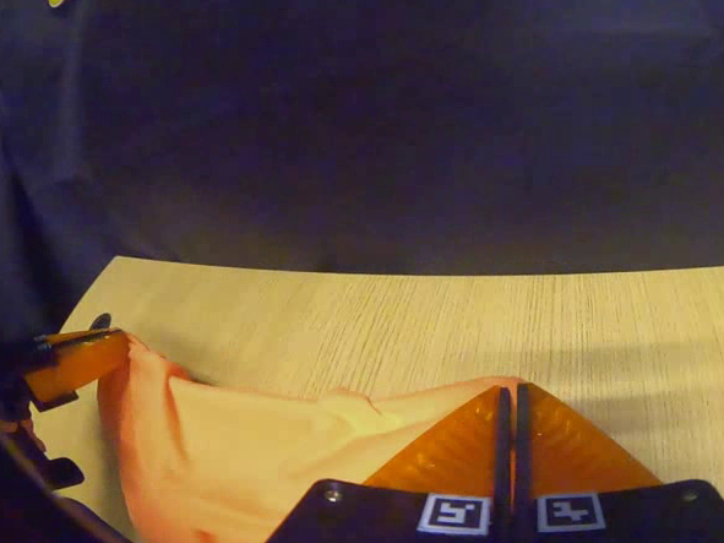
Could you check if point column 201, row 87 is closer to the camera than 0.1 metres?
No
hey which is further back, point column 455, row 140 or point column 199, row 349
Point column 199, row 349
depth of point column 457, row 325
About 0.270 metres
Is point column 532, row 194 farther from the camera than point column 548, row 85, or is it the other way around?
Point column 532, row 194
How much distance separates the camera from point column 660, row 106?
About 0.148 metres
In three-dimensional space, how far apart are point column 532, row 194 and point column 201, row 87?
About 0.269 metres
